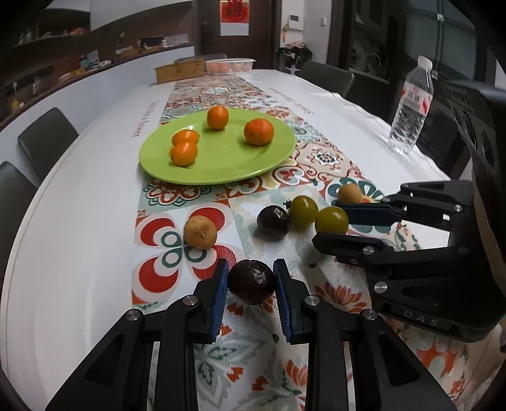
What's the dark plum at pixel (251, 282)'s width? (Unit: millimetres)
about 29 millimetres
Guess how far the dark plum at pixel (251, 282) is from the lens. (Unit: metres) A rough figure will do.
about 0.10 metres
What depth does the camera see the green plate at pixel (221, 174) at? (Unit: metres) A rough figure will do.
about 0.20 metres
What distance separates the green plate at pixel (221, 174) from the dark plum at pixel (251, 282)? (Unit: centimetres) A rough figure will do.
about 12 centimetres
